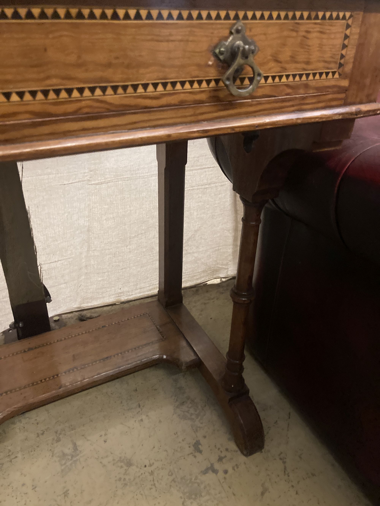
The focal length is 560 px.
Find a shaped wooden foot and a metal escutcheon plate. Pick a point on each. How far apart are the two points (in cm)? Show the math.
Shaped wooden foot: pixel (213, 377), depth ≈ 113.6 cm
Metal escutcheon plate: pixel (238, 60), depth ≈ 67.5 cm
Gap across the image ≈ 48.7 cm
Depth gap = 113.6 - 67.5 = 46.1 cm
Straight-line distance = √(gap across the image² + depth gap²) = √(48.7² + 46.1²) = 67.1 cm
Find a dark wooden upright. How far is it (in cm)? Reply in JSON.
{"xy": [172, 219], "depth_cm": 121.2}
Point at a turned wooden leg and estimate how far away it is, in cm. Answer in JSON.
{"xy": [241, 296], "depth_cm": 99.7}
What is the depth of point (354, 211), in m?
0.831
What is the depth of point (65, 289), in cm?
140.3
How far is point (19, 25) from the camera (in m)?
0.600
